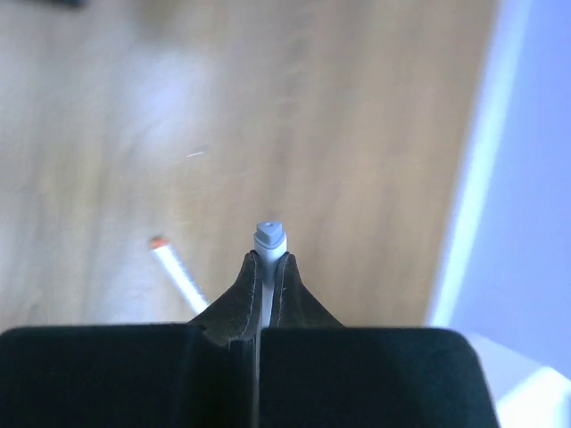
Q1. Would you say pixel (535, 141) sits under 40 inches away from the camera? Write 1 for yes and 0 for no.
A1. 1

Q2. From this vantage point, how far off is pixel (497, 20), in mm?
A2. Around 486 millimetres.

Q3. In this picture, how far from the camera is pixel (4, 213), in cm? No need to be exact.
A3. Around 28 centimetres.

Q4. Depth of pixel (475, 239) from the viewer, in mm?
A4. Around 548 millimetres.

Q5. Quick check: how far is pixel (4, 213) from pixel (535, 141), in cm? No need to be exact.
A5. Around 63 centimetres.

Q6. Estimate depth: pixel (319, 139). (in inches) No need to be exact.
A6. Around 16 inches.

